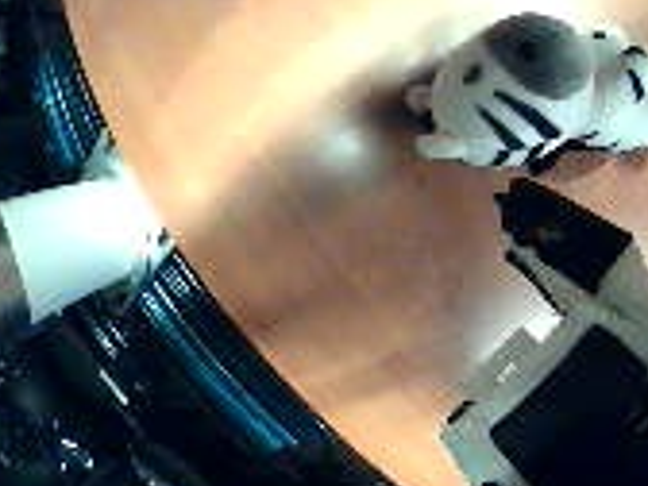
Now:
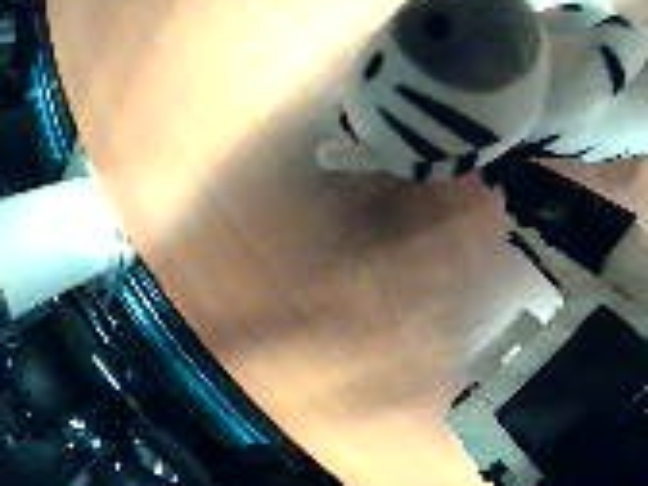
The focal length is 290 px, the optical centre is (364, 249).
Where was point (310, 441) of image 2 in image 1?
[350, 431]
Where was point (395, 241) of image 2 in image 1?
[447, 224]
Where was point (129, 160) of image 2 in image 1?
[172, 155]
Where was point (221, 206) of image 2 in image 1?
[278, 198]
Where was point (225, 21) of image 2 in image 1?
[285, 26]
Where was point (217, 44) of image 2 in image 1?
[277, 47]
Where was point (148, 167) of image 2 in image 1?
[194, 163]
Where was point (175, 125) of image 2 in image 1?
[229, 121]
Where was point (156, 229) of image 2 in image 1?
[199, 224]
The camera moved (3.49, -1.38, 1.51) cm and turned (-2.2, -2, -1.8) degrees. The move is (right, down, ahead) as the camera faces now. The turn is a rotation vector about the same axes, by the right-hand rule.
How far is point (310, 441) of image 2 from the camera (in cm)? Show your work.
In image 1: (350, 431)
Lens distortion: too large to triangulate
Estimated depth ≈ 20.3 cm
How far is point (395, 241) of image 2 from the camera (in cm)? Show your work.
In image 1: (447, 224)
Lens distortion: small
With the camera's turn undone = (447, 224) rotated by (2.2, 2, 1.8) degrees = (459, 215)
Shift in x = 459 - 395 = 64 px
Pixels from centre = 459 - 364 = 95 px
Depth = (focal length · move right - pixels from centre · move ahead) / shift = (290 · 3.49 - 95 · 1.51) / 64 = (1012.1 - 143.45) / 64 = 868.65 / 64 = 13.6 cm
